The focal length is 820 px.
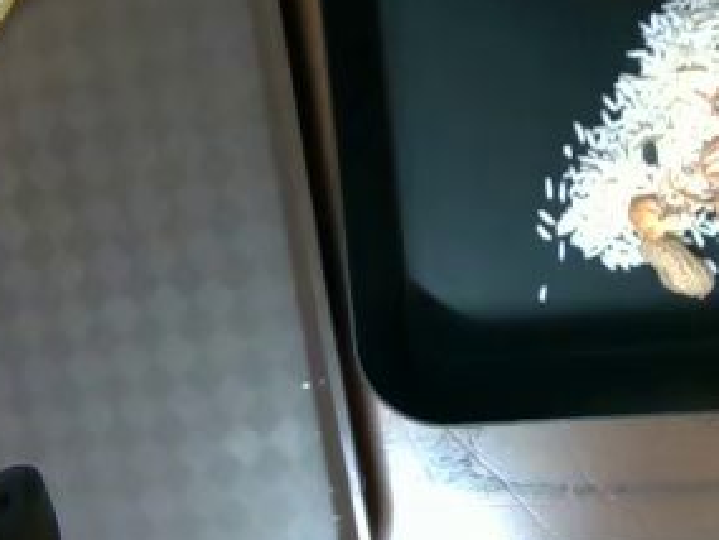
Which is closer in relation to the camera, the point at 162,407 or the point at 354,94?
the point at 354,94

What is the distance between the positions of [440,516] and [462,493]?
1.2 cm

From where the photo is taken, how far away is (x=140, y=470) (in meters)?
0.307

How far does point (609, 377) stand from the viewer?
259mm

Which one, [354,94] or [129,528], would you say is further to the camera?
[129,528]

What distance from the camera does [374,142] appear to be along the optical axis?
0.881 feet

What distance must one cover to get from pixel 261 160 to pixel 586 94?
0.360 ft

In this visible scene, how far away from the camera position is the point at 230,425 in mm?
297

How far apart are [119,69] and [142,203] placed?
46mm

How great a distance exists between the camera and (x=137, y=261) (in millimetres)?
295

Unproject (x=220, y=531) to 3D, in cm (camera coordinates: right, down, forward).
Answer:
(-4.9, 9.3, 30.4)

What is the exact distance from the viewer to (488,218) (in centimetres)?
26.7

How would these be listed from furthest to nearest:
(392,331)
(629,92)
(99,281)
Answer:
(99,281) > (392,331) > (629,92)

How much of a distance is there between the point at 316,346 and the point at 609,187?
11.2cm

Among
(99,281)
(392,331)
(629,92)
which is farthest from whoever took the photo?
(99,281)

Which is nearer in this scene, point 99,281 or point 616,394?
point 616,394

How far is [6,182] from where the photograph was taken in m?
0.301

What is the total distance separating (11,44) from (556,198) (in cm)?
19.5

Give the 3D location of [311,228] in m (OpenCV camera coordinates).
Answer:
(-0.015, -0.014, 0.277)

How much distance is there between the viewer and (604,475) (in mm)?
273

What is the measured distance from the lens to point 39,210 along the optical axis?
0.985 feet

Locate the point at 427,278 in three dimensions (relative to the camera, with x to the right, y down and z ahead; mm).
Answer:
(23, 3, 274)

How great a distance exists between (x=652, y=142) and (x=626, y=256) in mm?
37
